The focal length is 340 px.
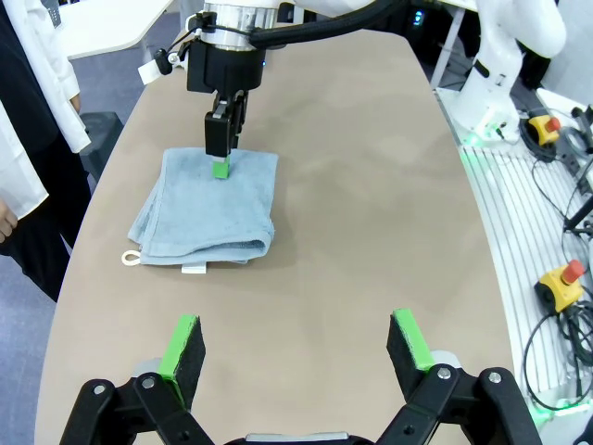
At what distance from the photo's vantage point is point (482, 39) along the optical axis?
24.37 inches

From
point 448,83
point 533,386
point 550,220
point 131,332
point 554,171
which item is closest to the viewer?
point 131,332

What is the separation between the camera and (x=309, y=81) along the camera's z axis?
2.028 ft

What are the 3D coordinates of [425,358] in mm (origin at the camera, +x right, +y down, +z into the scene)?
(43, 43, 100)

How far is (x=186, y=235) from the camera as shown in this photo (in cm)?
42.2

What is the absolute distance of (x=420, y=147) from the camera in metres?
0.54

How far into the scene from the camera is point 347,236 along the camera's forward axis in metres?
0.43

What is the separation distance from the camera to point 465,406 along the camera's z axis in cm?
8.5

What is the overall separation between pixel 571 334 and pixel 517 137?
53.1cm

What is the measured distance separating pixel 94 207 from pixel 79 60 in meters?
2.83

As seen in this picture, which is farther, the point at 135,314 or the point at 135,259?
the point at 135,259

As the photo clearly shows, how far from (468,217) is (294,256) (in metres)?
0.27

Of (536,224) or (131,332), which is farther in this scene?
(536,224)

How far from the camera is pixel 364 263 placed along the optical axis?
41.4 cm

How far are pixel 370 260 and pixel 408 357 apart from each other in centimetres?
31.5

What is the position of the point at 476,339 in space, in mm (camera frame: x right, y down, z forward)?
(228, 140, 364)

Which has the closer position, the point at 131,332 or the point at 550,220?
the point at 131,332

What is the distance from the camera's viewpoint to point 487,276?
1.350 feet

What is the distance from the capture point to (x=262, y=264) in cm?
40.8

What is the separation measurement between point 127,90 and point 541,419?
2.62 meters

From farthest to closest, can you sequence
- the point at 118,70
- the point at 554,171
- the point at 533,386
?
the point at 118,70, the point at 554,171, the point at 533,386

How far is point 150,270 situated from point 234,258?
110mm

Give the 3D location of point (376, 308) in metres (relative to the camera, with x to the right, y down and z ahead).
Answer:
(0.097, 0.095, 0.384)
